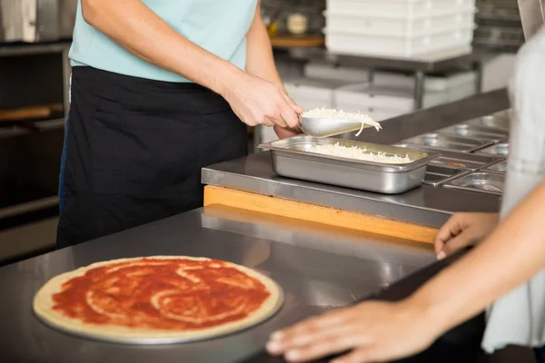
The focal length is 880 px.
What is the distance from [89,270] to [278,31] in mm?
3674

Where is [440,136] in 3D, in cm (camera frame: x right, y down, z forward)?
(48, -13, 250)

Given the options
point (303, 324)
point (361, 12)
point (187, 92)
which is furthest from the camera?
point (361, 12)

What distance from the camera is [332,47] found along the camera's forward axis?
4312 mm

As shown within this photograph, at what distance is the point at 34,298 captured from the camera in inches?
54.5

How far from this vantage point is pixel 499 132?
8.52 feet

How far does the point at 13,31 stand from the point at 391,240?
2.59 metres

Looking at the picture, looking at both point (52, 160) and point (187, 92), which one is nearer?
point (187, 92)

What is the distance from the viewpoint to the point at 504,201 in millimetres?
1370

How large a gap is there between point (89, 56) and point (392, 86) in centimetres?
238

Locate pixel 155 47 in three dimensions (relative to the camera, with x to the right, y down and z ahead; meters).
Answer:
(-0.27, -0.31, 2.02)

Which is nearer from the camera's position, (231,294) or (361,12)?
(231,294)

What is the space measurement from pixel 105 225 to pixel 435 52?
2.45 m

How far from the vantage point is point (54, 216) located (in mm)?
4152

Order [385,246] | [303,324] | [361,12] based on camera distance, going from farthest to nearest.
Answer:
[361,12] > [385,246] > [303,324]

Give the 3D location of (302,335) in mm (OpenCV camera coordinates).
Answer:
(41, 206, 1175)

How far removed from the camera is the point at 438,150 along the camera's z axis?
233 cm

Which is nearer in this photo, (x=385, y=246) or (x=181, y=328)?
(x=181, y=328)

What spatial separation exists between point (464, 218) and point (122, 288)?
0.64 m

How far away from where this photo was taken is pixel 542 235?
1173 mm

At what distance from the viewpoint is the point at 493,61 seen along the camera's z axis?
14.9ft

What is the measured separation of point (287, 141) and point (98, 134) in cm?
52

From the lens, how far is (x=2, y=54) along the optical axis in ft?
12.3
